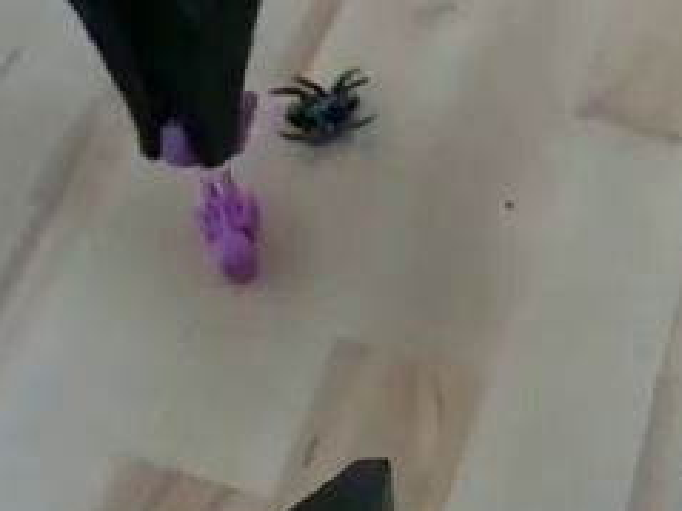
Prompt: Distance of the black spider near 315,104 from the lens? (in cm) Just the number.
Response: 29.8

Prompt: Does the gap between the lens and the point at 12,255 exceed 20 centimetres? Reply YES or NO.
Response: YES

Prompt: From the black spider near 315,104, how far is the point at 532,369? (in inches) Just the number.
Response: 4.4

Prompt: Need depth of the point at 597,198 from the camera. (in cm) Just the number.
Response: 26.7

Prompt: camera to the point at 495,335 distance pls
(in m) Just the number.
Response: 0.250

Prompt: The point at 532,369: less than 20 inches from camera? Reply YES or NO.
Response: YES

